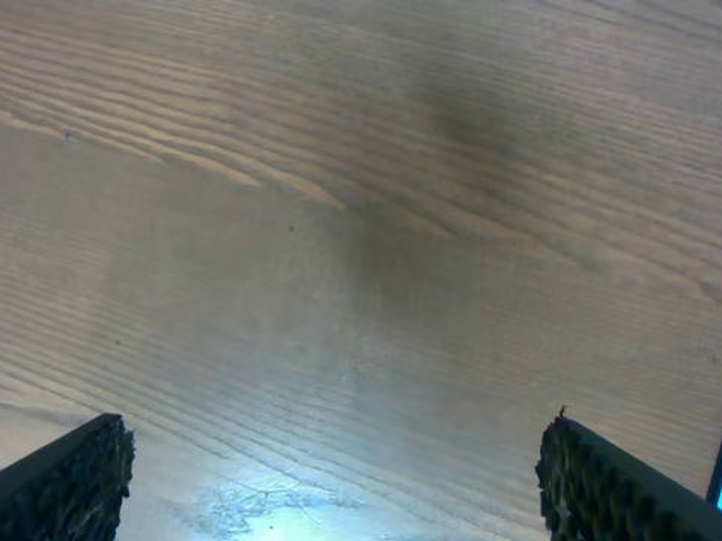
> Depth-wise, pixel [194, 486] or pixel [294, 60]: which comes first?
A. pixel [194, 486] B. pixel [294, 60]
A
> distance from camera to pixel [50, 30]?
A. 4.2 centimetres B. 8.7 centimetres C. 37.2 centimetres D. 18.0 centimetres
C
> Camera distance of pixel [349, 334]?
A. 32.4 centimetres B. 15.6 centimetres
A
